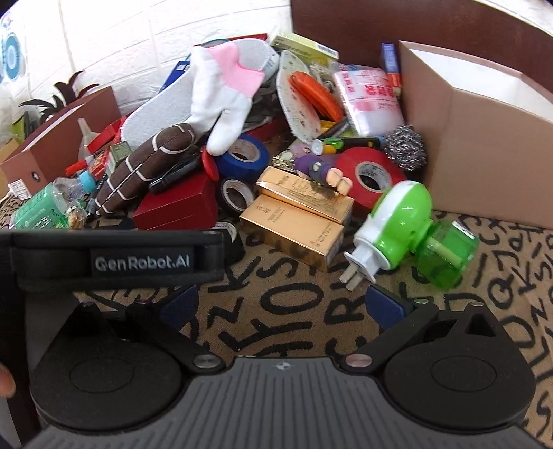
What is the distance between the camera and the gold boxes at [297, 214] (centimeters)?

The gold boxes at [297, 214] sits about 20.4cm away.

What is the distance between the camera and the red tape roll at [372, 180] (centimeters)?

The red tape roll at [372, 180] sits about 23.6cm away.

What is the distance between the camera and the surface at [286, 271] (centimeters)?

The surface at [286, 271] sits about 19.5cm away.

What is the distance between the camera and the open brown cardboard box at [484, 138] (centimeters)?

The open brown cardboard box at [484, 138] sits about 15.0cm away.

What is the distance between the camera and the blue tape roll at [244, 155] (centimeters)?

The blue tape roll at [244, 155] sits about 25.2cm away.

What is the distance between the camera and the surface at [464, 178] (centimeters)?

The surface at [464, 178] sits about 18.3cm away.

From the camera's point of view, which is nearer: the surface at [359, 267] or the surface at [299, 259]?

Pretty sure it's the surface at [359, 267].

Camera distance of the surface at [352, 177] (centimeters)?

It's about 22.0cm away.

